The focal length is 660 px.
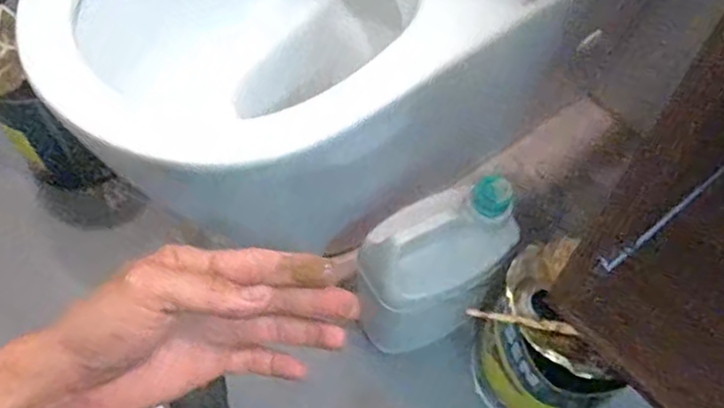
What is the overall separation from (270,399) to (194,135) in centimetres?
32.9

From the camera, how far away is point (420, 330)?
83.9 cm

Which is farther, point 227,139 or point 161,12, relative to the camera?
point 227,139

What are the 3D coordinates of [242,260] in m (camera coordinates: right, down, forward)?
(-0.064, 0.031, 0.357)

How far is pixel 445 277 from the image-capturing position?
2.326ft

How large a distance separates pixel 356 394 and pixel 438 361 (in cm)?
11.0

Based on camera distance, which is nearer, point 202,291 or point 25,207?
point 202,291

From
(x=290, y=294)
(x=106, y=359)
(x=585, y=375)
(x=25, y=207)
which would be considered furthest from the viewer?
(x=25, y=207)

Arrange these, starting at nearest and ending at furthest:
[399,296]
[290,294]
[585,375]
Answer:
[290,294]
[585,375]
[399,296]

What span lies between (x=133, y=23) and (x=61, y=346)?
1.442 feet

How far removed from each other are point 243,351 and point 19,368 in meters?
0.114

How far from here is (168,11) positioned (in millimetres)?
690

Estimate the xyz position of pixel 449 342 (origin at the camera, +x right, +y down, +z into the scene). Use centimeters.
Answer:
(11.1, 17.5, 83.6)

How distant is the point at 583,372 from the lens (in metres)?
0.613

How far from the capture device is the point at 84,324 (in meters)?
0.317

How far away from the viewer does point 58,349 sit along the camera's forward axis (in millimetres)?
319

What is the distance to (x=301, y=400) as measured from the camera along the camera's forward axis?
815 millimetres

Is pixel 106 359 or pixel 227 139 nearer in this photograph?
pixel 106 359

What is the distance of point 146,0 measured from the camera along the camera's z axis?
0.670 meters

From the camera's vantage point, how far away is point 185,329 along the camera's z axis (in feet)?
1.176

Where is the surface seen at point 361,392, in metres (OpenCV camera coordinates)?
(-0.001, 0.235, 0.827)

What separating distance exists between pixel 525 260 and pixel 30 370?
48.9 cm

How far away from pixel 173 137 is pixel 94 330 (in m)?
0.463
